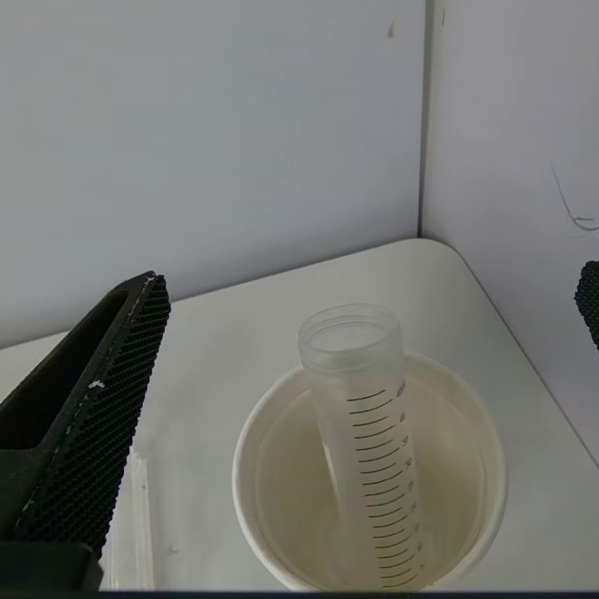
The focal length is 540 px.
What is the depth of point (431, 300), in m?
0.307
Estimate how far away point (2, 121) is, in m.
0.239
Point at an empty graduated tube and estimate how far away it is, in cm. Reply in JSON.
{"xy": [368, 433], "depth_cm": 16.9}
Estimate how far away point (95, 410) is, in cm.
8.7
